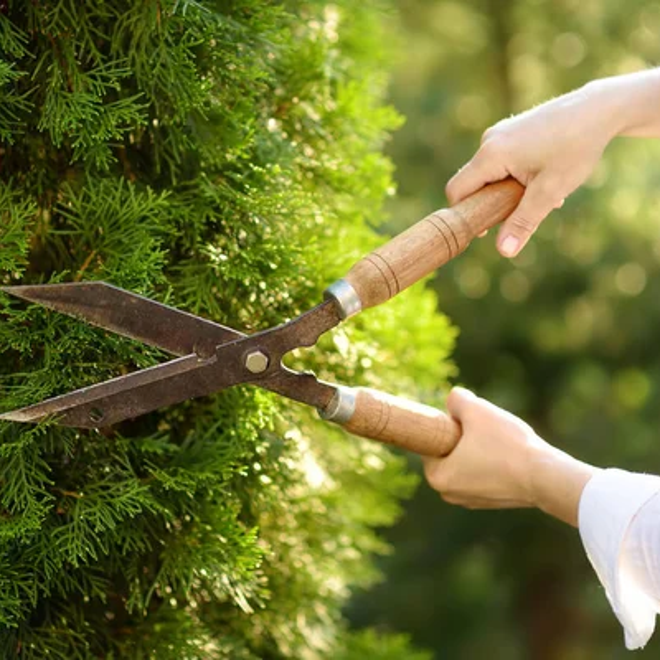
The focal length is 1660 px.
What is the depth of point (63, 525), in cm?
128.1
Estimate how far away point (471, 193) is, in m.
1.34
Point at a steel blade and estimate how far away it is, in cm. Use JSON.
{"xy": [197, 377], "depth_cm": 127.4}
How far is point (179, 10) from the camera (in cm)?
128.6
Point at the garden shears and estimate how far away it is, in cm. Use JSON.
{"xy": [266, 348], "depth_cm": 129.8}
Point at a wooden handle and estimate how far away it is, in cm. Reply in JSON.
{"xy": [431, 243], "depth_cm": 130.0}
